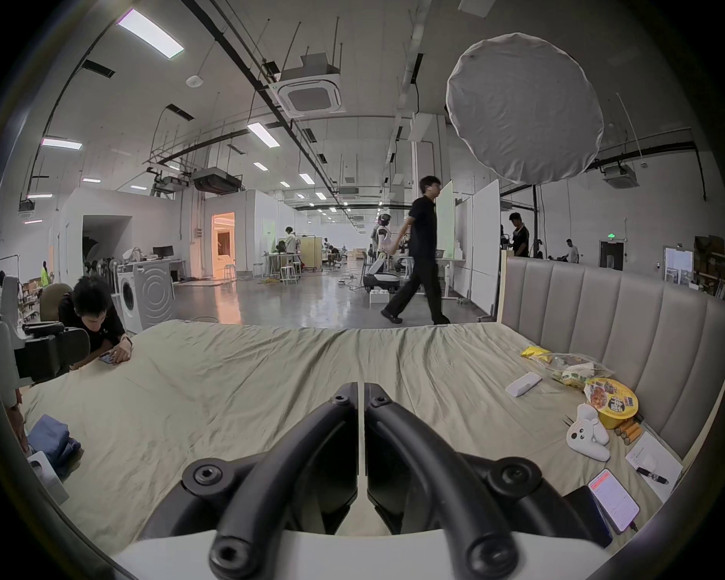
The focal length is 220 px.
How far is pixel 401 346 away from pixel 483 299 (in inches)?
98.27

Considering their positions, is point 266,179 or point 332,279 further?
point 266,179

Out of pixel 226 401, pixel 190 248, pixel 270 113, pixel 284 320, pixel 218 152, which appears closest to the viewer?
pixel 226 401

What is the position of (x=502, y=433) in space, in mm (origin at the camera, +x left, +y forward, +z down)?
(-299, 336, 306)

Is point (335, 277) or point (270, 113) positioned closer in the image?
point (270, 113)

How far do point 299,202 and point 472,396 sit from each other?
317.02 inches

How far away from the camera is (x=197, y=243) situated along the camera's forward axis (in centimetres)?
606.1

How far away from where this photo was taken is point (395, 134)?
5241 millimetres

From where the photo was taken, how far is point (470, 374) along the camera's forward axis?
58.5cm

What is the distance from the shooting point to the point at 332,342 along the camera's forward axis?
33.40 inches

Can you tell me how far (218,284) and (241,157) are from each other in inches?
170.65

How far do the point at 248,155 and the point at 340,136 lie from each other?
126.58 inches

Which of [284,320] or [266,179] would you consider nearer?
[284,320]

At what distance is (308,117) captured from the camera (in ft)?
16.440

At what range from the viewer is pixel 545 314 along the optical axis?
658 mm

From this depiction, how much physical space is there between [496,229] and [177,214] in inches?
345.95

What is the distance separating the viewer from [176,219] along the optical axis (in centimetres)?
544.3

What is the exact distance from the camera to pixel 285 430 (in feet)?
1.241

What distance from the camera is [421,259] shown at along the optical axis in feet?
7.626

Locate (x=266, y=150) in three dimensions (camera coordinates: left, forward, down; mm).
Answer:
(3137, 5757, -4576)

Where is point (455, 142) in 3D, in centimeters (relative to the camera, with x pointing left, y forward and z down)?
(-294.5, 550.4, -468.3)

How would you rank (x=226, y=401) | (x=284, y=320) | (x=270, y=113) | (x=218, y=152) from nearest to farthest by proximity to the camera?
(x=226, y=401) < (x=284, y=320) < (x=270, y=113) < (x=218, y=152)

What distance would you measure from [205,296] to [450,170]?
751.4 centimetres
